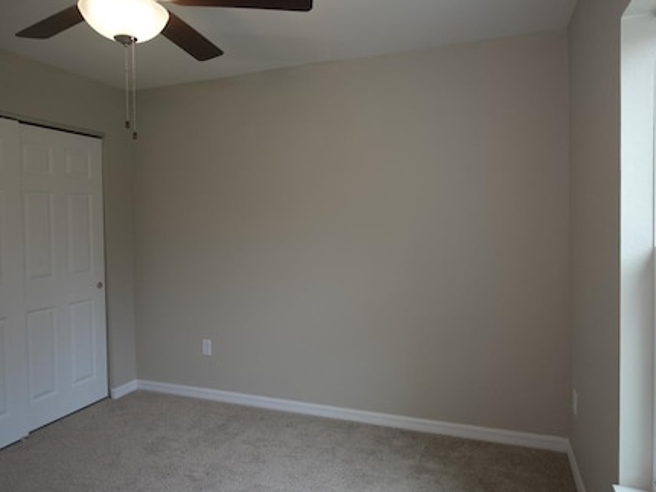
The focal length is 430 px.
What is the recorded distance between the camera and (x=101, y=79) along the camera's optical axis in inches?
126

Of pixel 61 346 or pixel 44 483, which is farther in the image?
pixel 61 346

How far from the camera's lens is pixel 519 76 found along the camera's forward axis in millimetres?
2528

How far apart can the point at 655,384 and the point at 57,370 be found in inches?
135

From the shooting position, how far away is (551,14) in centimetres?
225

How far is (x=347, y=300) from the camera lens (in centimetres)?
300

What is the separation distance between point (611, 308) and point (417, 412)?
1.60 m

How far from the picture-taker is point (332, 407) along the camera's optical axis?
10.2ft

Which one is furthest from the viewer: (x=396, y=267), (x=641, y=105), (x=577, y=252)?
(x=396, y=267)

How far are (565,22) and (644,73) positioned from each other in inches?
45.9

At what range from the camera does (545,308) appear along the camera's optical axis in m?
2.58

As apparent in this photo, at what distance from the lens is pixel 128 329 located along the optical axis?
11.8 ft

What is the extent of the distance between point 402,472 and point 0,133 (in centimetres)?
315

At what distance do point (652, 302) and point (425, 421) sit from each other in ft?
5.77

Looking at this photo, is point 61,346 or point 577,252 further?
point 61,346

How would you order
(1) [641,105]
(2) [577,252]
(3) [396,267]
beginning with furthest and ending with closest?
1. (3) [396,267]
2. (2) [577,252]
3. (1) [641,105]

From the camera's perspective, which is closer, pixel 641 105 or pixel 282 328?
pixel 641 105

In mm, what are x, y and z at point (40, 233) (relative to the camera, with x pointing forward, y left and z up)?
(2888, 1970, 88)

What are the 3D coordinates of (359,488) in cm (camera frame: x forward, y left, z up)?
(228, -16, -125)

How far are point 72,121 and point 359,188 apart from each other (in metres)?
2.15

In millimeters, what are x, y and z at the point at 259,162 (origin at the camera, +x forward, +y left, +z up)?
(3174, 515, 633)

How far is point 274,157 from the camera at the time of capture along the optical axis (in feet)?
10.3

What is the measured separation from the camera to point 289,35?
2.49 meters
